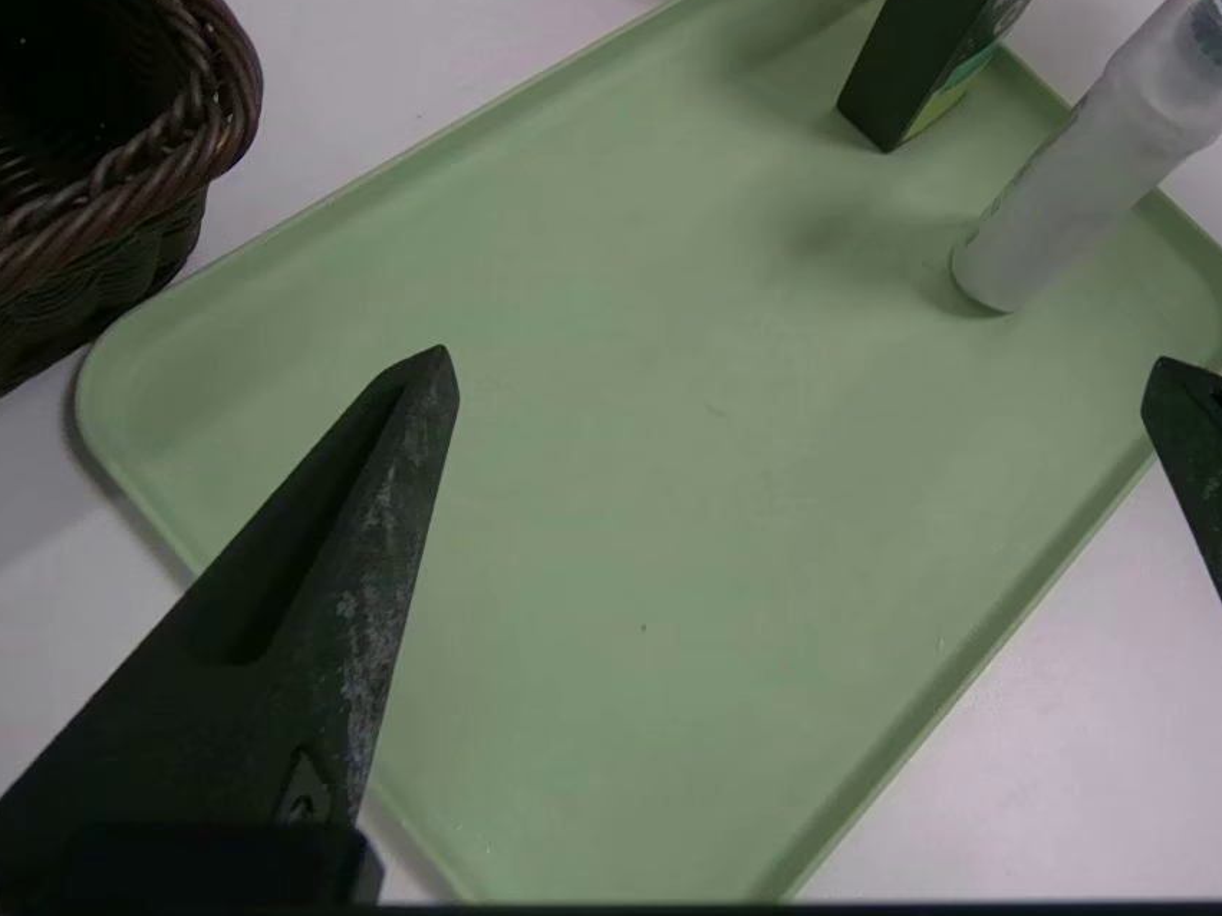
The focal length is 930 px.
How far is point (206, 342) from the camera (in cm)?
30.0
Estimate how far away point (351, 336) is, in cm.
31.2
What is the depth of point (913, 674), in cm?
31.0
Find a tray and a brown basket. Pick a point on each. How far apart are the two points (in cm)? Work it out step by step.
Tray: at (793, 464), depth ≈ 32.9 cm
Brown basket: at (72, 86), depth ≈ 30.5 cm
Gap across the image ≈ 27.3 cm
Depth gap = 32.9 − 30.5 = 2.4 cm
Distance = √(gap across the image² + depth gap²) = √(27.3² + 2.4²) = 27.4 cm
